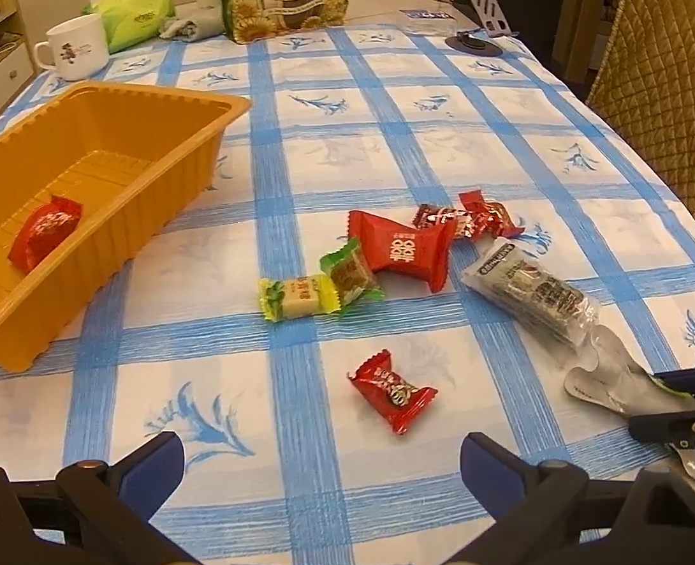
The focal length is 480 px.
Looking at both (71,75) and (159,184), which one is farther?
(71,75)

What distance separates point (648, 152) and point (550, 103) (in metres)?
0.482

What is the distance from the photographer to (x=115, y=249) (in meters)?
0.277

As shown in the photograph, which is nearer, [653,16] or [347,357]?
[347,357]

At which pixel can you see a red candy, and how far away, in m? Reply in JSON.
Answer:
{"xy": [393, 392], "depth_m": 0.224}

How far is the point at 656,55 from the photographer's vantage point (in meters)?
0.723

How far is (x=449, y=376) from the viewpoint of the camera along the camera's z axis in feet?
0.824

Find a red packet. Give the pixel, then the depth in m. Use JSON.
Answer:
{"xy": [45, 232], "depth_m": 0.282}

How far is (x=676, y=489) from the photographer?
6.9 cm

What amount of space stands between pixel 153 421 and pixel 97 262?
10.6 cm

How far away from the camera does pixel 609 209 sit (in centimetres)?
36.7

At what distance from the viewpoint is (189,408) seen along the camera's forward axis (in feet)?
0.758

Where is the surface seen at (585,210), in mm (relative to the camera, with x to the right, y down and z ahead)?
(200, -63, 362)

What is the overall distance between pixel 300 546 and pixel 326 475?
0.037 m

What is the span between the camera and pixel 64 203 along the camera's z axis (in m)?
0.299

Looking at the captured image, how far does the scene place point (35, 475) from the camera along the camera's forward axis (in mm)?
196

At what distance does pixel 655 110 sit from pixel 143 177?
94.2 cm

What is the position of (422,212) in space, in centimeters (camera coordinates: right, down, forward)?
(5.3, -4.9, 32.9)

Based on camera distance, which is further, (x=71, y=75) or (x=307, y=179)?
(x=71, y=75)

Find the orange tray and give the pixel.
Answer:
[182, 171]
